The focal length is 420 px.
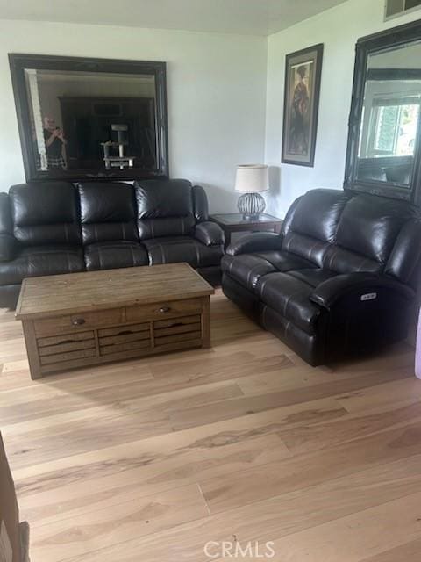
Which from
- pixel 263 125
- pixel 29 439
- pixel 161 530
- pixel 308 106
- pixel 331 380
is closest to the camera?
pixel 161 530

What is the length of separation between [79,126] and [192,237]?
159 cm

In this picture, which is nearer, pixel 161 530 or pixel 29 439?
pixel 161 530

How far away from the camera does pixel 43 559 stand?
1.50 m

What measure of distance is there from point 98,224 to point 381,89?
9.03ft

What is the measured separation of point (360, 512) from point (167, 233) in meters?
3.15

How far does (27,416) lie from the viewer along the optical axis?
2270 millimetres

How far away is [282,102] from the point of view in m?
4.50

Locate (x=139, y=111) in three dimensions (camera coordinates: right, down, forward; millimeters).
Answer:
(-735, -1768, 4371)

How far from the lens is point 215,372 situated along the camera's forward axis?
2.69 meters

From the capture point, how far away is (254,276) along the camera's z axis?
321cm

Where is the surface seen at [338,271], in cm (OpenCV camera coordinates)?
(96, -7, 314)

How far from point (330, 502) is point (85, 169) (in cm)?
381

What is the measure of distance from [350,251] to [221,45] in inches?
110

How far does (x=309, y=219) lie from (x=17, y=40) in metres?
3.15

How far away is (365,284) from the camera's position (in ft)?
8.54

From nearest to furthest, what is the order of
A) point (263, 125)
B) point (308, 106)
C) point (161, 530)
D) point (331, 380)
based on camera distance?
point (161, 530) → point (331, 380) → point (308, 106) → point (263, 125)

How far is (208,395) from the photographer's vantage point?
96.2 inches

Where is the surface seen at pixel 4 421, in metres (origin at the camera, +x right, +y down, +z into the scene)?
(-1.09, 0.74, 2.23)

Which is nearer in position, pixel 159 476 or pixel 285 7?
pixel 159 476

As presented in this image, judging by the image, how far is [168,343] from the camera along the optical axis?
2887mm

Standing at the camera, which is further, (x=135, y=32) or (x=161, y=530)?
(x=135, y=32)

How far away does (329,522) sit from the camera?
5.34ft
